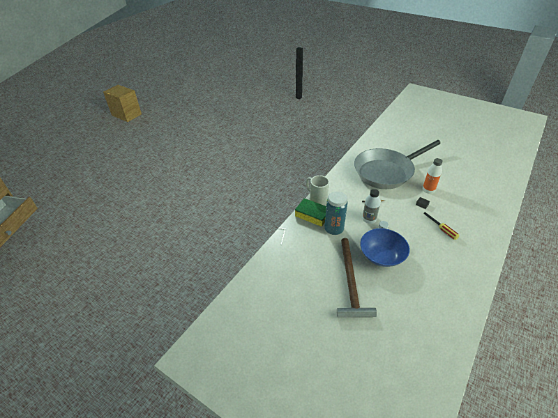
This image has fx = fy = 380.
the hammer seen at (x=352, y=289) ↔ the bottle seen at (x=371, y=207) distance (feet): 1.0
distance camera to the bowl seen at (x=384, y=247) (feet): 4.2
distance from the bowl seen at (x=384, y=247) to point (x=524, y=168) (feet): 2.6
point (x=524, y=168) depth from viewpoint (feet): 5.2
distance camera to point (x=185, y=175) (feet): 8.7
